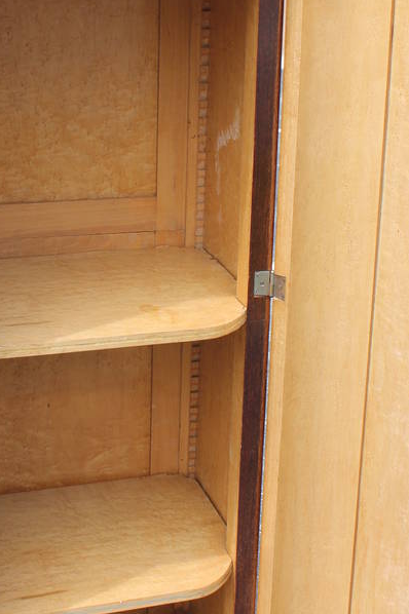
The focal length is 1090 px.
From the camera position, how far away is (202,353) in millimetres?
2369

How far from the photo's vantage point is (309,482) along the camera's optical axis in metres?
2.08

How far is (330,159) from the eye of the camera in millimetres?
1894

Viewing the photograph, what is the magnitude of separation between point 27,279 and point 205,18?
2.05 feet

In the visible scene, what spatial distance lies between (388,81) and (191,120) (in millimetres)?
508

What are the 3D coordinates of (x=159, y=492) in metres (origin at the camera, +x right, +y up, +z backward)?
(-0.10, -0.40, -2.41)

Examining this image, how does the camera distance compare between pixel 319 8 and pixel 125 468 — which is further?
pixel 125 468

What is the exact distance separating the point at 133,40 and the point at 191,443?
0.90m

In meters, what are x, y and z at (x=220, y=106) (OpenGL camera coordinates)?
(0.03, 0.39, -2.11)

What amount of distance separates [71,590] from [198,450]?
50 cm

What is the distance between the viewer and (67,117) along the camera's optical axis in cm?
214

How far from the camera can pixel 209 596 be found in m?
2.36

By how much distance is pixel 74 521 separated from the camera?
2276mm

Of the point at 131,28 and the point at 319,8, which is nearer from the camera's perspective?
the point at 319,8

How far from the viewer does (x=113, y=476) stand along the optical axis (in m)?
2.45

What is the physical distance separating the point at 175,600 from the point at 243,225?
0.71 meters

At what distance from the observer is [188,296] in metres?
2.05

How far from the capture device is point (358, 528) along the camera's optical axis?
82.6 inches

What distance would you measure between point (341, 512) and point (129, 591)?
423 millimetres

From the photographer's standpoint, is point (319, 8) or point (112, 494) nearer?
point (319, 8)

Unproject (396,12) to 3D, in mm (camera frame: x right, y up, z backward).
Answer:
(317, 486, -1788)
